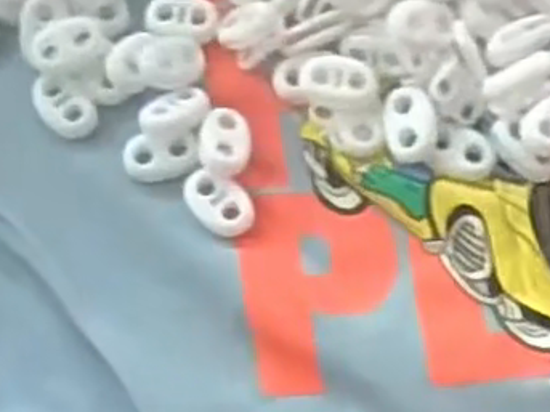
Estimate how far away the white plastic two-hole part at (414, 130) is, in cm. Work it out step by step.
Endpoints: (411, 86), (411, 163)
Real size ≈ 2.2 cm
Size in the image = 163 - 86 = 77 px
Focal length ≈ 1030 px
Depth = focal length × real size / size in the image = 1030 × 2.2 / 77 = 29.4 cm
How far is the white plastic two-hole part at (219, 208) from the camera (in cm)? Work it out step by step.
Endpoints: (190, 174), (247, 231)
Real size ≈ 2.3 cm
Size in the image = √((247 - 190)² + (231 - 174)²) = 81 px
Depth = focal length × real size / size in the image = 1030 × 2.3 / 81 = 29.2 cm
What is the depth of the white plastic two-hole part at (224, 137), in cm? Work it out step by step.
Endpoints: (225, 107), (225, 176)
Real size ≈ 2.0 cm
Size in the image = 176 - 107 = 69 px
Depth = focal length × real size / size in the image = 1030 × 2.0 / 69 = 29.9 cm
